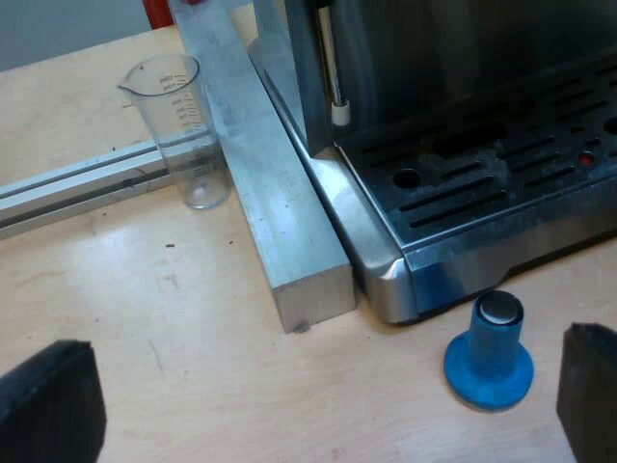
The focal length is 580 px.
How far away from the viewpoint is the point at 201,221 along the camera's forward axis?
1.549 feet

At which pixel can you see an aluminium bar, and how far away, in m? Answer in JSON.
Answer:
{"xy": [260, 192], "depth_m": 0.409}

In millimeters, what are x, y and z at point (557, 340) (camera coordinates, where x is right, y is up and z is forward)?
(149, -58, 363)

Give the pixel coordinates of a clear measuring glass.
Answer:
(183, 130)

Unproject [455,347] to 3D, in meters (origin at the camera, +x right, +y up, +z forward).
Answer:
(0.083, -0.061, 0.351)

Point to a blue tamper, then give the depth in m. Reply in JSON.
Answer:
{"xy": [489, 352], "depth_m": 0.313}

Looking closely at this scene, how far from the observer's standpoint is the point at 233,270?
43.4 centimetres

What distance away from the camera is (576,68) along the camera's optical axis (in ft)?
1.47

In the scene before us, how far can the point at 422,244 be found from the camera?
13.88 inches

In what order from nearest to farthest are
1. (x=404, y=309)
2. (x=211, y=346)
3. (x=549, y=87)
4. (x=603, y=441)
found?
(x=603, y=441) < (x=404, y=309) < (x=211, y=346) < (x=549, y=87)

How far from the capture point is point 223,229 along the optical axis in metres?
0.46

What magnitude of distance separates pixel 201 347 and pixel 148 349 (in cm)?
3.6

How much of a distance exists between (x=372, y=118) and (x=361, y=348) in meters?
0.17

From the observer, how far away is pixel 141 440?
356 millimetres

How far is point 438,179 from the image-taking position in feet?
1.27

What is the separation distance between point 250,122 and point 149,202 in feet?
0.37

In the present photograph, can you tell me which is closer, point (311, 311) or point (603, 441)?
point (603, 441)

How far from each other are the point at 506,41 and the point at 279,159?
0.18m

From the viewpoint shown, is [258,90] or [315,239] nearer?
[315,239]

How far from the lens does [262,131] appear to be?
17.81 inches
